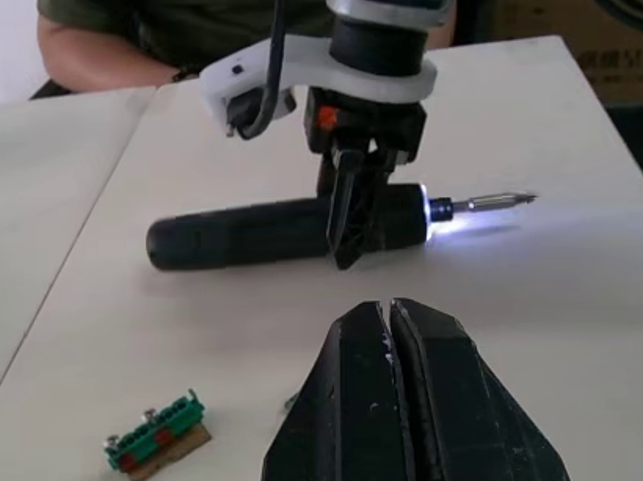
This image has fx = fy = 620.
Pixel <148, 381> appears at a camera distance of 33 cm.
The 3D distance between pixel <217, 264> and pixel <275, 71> comes to 13 cm.
In camera coordinates, pixel <145, 386> has a depth of 33 cm.
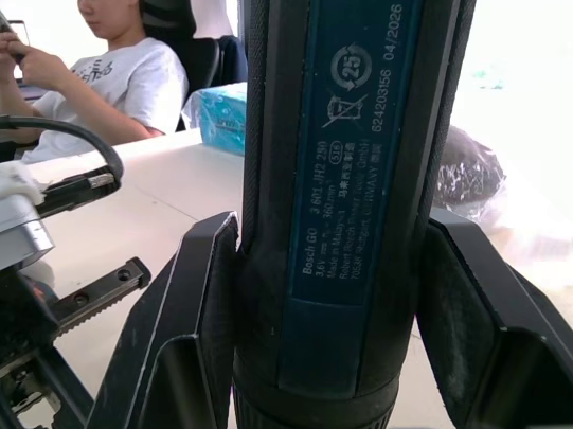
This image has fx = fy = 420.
Pixel <478, 244> appears at a camera distance of 7 cm.
The 3D distance between pixel <207, 417> and pixel <266, 350> comes to 2 cm.
In camera coordinates, pixel <282, 296> has a depth of 7 cm.
